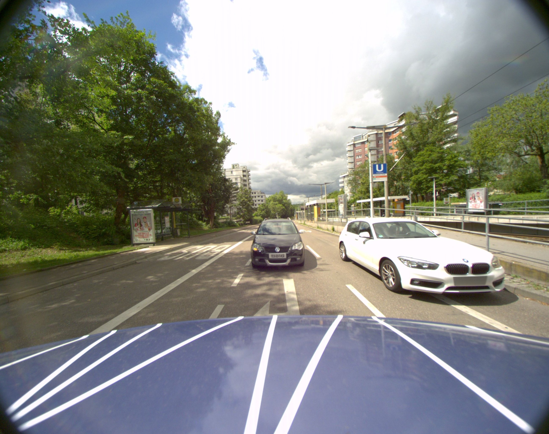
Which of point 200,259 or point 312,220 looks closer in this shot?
point 200,259

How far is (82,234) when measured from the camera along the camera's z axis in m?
13.2

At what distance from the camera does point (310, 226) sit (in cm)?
2953

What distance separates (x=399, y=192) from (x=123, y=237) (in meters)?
53.8

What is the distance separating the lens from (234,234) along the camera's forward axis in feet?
69.5

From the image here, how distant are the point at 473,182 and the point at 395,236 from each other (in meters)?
58.2

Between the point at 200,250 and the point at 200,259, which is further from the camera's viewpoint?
the point at 200,250

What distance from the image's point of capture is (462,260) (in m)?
3.39

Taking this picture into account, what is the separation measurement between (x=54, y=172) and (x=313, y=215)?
26299 mm

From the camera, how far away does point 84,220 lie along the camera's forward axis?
1319 cm

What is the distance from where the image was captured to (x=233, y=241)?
1413 cm

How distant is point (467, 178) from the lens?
38.0 m

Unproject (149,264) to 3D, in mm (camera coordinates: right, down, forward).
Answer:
(-5102, 1814, 7782)

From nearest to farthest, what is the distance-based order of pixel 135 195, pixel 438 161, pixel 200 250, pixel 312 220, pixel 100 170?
pixel 100 170
pixel 200 250
pixel 135 195
pixel 312 220
pixel 438 161

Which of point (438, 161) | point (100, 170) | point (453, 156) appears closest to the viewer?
point (100, 170)

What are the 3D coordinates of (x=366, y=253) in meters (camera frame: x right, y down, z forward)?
(2.17, 0.83, 4.62)

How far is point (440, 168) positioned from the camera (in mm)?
39328

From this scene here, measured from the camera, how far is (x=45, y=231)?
11.6 meters

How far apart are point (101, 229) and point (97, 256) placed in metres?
6.90

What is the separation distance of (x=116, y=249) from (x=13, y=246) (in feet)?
13.1

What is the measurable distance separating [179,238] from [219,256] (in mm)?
9362

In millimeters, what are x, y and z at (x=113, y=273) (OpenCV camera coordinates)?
(-5430, 1822, 6460)
